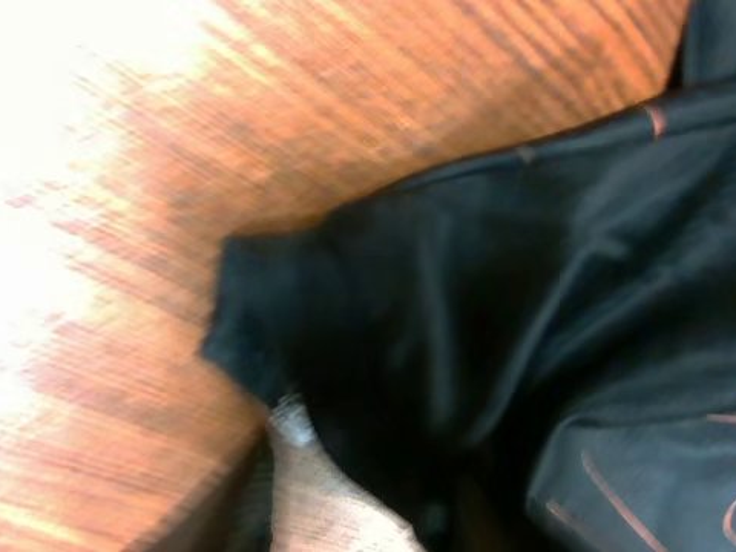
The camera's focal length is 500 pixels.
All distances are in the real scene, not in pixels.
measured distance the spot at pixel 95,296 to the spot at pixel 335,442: 50 mm
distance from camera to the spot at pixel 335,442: 95 mm
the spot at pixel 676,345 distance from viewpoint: 103 mm
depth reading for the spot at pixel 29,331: 78 mm
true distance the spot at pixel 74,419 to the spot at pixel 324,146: 63 mm
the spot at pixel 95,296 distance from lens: 79 mm
